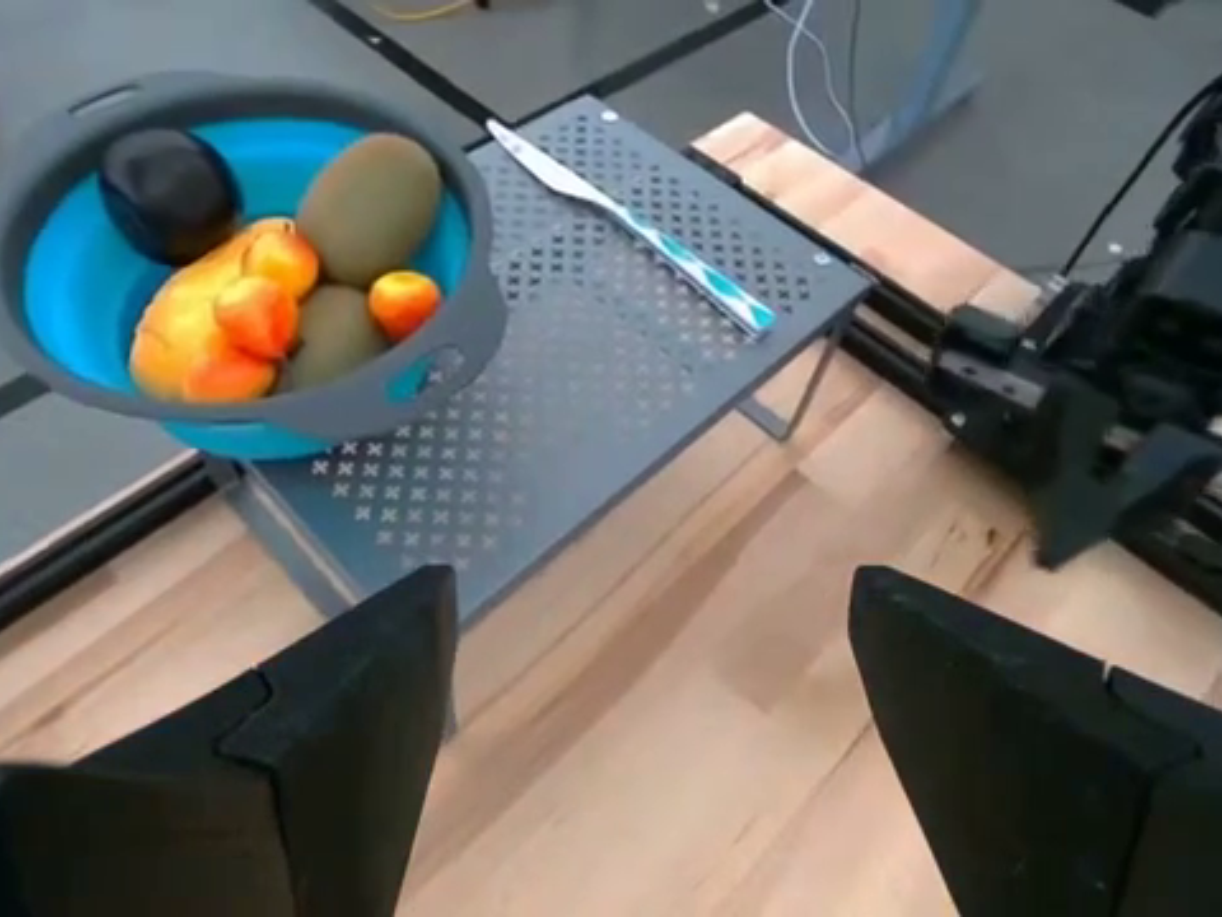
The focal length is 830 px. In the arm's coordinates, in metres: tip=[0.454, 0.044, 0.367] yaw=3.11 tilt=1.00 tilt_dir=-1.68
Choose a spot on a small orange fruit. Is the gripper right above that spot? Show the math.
Small orange fruit: pixel (406, 294)
Where the gripper would land: below the image
Error right in the image ≈ -0.068 m
Error up in the image ≈ 0.213 m
Image right, in the arm's axes = (cos(yaw), sin(yaw)) = (cos(3.11), sin(3.11)) = (-1.000, 0.032)
Image up, in the arm's axes = (-sin(yaw), cos(yaw)) = (-0.032, -1.000)
Move = error right * image right + error up * image up = -0.068 * (-1.000, 0.032) + 0.213 * (-0.032, -1.000) = (0.061, -0.215) m
Goal = tip + move = (0.454, 0.044) + (0.061, -0.215) = (0.515, -0.171) m
Distance to move = sqrt(0.061^2 + (-0.215)^2) = 0.223 m
Lined up (within 0.02 m)? 0.223 >= 0.02, so no
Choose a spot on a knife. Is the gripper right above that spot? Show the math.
Knife: pixel (721, 291)
Where the gripper would land: below the image
Error right in the image ≈ 0.086 m
Error up in the image ≈ 0.288 m
Image right, in the arm's axes = (cos(yaw), sin(yaw)) = (cos(3.11), sin(3.11)) = (-1.000, 0.032)
Image up, in the arm's axes = (-sin(yaw), cos(yaw)) = (-0.032, -1.000)
Move = error right * image right + error up * image up = 0.086 * (-1.000, 0.032) + 0.288 * (-0.032, -1.000) = (-0.095, -0.285) m
Goal = tip + move = (0.454, 0.044) + (-0.095, -0.285) = (0.359, -0.241) m
Distance to move = sqrt((-0.095)^2 + (-0.285)^2) = 0.300 m
Lined up (within 0.02 m)? 0.300 >= 0.02, so no
